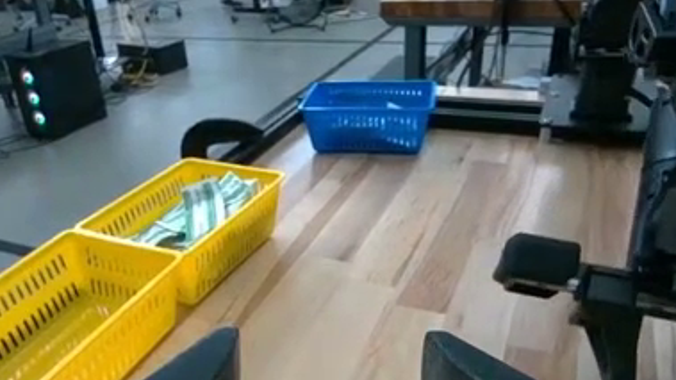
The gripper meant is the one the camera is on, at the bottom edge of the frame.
Measured along the approach axis, the fingertips are short of the yellow bin at <29, 350> by 27.4 cm.
In this image, the yellow bin at <29, 350> sits on the gripper's left.
